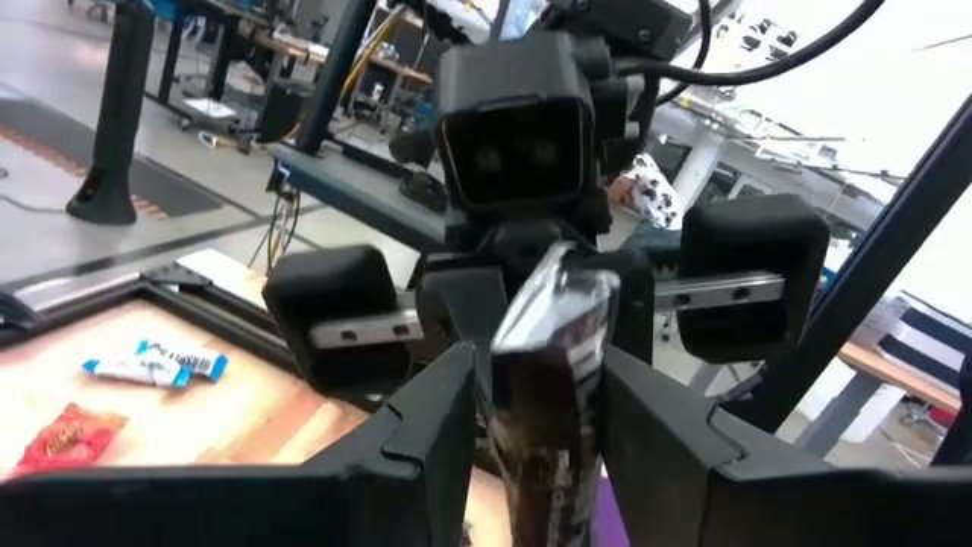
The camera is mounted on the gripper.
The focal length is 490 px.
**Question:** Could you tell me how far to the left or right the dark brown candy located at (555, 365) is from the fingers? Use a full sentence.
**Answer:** For the fingers to line up with the dark brown candy located at (555, 365), the hand should shift 0.1 cm to the right.

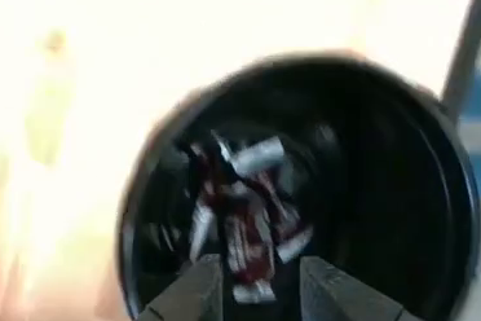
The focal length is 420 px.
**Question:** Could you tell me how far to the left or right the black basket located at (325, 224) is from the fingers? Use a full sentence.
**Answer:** For the fingers to line up with the black basket located at (325, 224), the hand should shift 5.0 cm to the right.

